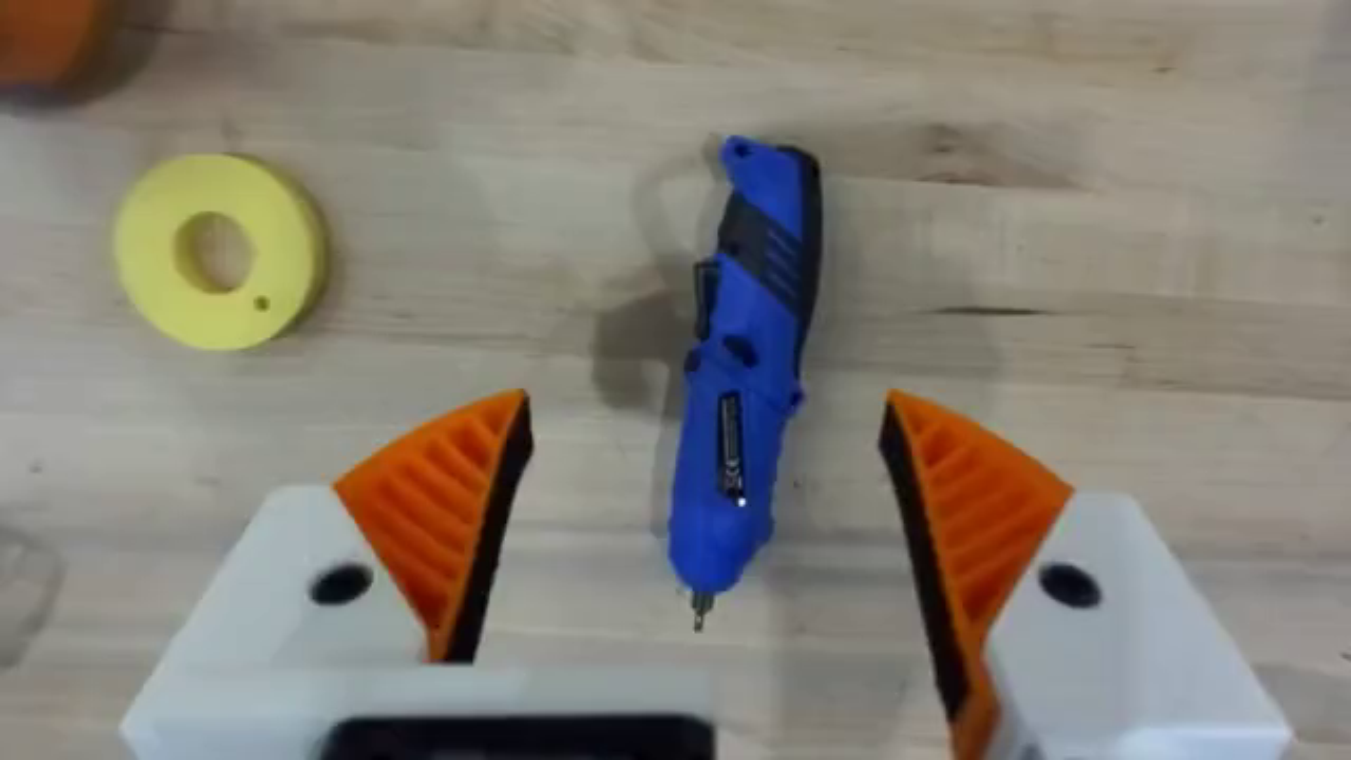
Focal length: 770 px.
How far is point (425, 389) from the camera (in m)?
0.376
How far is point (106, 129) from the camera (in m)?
0.354
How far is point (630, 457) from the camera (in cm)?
38.3
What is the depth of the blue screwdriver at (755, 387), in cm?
34.3
